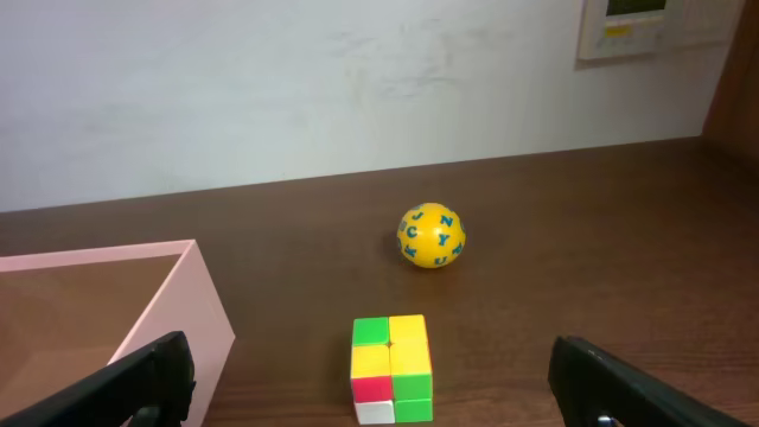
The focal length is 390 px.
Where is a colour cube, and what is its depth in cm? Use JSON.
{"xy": [391, 365], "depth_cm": 23.3}
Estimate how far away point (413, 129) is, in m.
0.601
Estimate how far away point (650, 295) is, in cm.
33.2
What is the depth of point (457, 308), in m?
0.341
